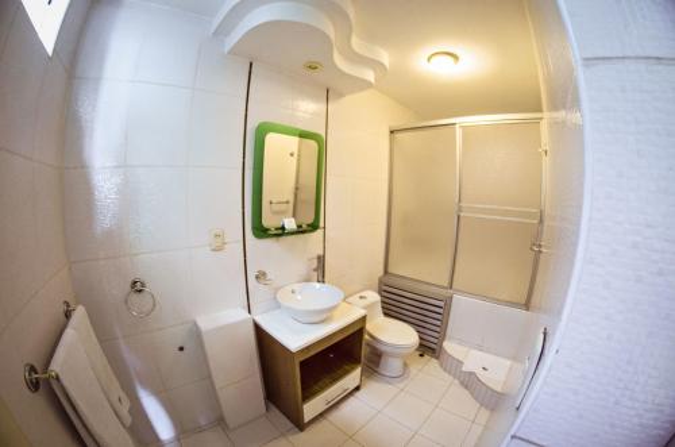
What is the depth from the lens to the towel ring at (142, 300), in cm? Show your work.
Opposite edges: (140, 278), (140, 318)
True size across the line of sight: about 20.9 cm
Apparent size = 318 - 278 = 40 px
Focal length: about 220 px
Distance = focal length * true size / apparent size = 220 * 20.9 / 40 = 115.0 cm
